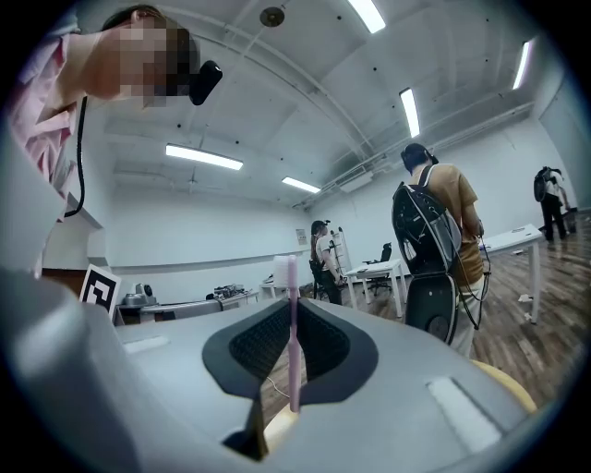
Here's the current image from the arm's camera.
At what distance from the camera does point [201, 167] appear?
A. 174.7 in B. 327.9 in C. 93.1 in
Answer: C
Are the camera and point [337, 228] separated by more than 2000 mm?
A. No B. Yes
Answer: B
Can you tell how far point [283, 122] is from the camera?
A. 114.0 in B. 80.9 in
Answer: B
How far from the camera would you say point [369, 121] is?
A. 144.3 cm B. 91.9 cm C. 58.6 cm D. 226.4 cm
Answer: D
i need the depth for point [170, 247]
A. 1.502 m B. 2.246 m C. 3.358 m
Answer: B
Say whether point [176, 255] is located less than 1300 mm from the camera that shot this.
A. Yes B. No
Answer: B
